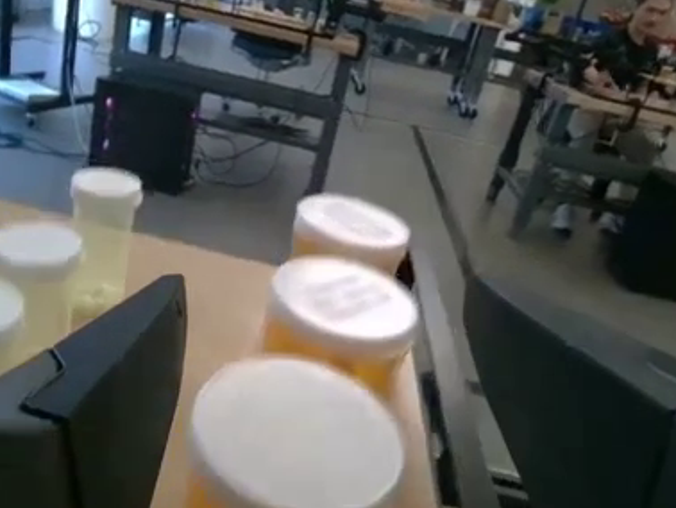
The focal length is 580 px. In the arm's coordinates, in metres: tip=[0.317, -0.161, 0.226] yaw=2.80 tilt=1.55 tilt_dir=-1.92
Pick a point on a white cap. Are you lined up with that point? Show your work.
White cap: pixel (294, 435)
Spot straight below the gripper: (302, 431)
Offset right in the image ~ -0.002 m
Offset up in the image ~ -0.002 m
Image right, in the arm's axes = (cos(yaw), sin(yaw)) = (cos(2.80), sin(2.80)) = (-0.942, 0.335)
Image up, in the arm's axes = (-sin(yaw), cos(yaw)) = (-0.335, -0.942)
Move = offset right * image right + offset up * image up = -0.002 * (-0.942, 0.335) + (-0.002) * (-0.335, -0.942) = (0.003, 0.001) m
New position = tip + move = (0.317, -0.161) + (0.003, 0.001) = (0.320, -0.160) m
Distance to move = sqrt(0.003**2 + 0.001**2) = 0.003 m
Lined up (within 0.02 m)? 0.003 < 0.02, so yes
